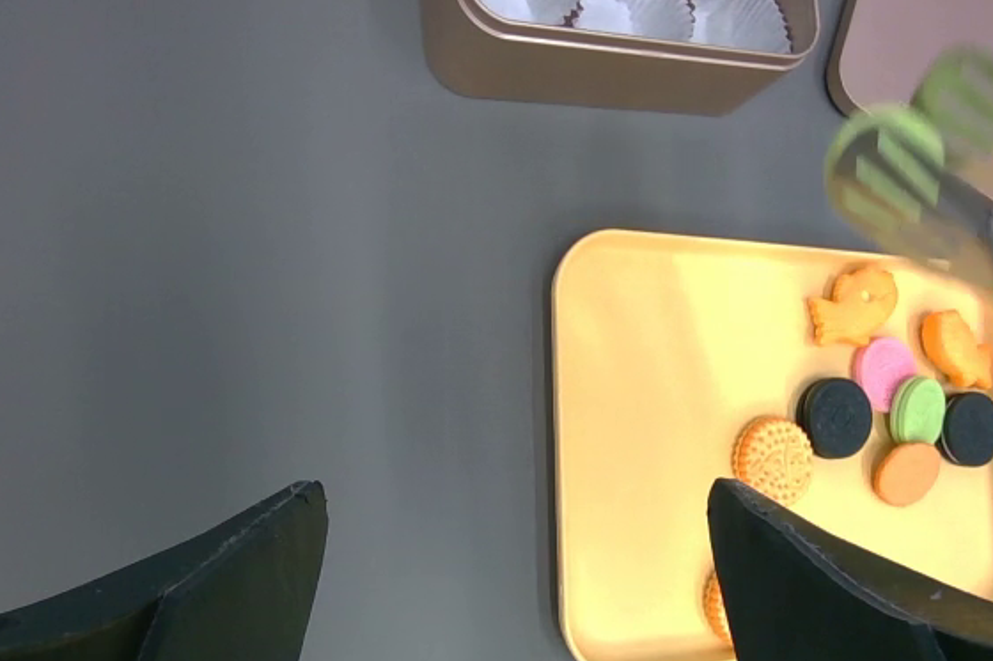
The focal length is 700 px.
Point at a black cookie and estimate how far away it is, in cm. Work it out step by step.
Pixel: (972, 424)
Opposite edges: (964, 464), (980, 393)
Apparent span = sqrt((980 - 964)^2 + (464 - 393)^2) = 73 px
Actual span: about 4.5 cm
Distance from the camera = focal length * actual span / apparent span = 700 * 4.5 / 73 = 43.2 cm
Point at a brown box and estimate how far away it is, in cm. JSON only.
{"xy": [484, 54], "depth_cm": 29.9}
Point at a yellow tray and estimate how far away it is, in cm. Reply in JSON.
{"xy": [681, 332], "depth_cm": 36.3}
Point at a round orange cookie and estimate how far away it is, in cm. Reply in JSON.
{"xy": [772, 451], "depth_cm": 36.5}
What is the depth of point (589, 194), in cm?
35.1
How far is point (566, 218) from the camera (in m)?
0.34
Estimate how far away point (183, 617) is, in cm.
8.8
